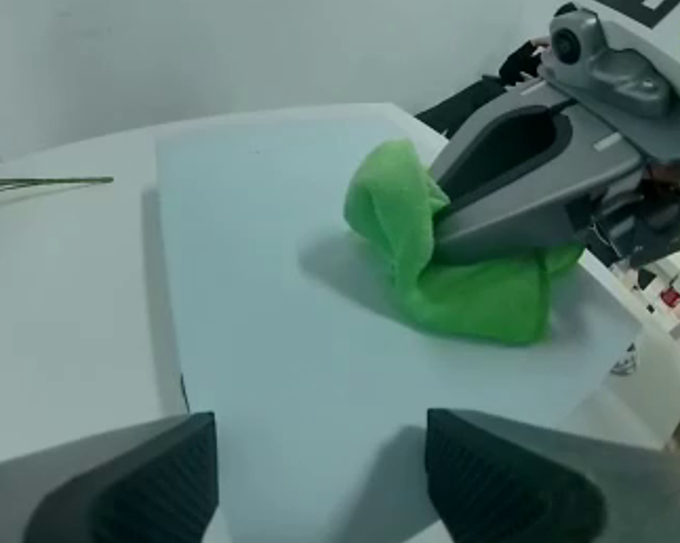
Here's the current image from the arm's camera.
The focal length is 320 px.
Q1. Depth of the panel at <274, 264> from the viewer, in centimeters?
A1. 13.1 centimeters

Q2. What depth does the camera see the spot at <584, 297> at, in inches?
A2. 6.7 inches

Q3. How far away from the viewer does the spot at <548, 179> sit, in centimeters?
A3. 11.4 centimeters

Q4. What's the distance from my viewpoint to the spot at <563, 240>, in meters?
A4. 0.126 meters

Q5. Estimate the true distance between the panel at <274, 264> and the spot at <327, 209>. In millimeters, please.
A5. 40 millimeters

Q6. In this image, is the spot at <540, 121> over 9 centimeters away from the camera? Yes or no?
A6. yes

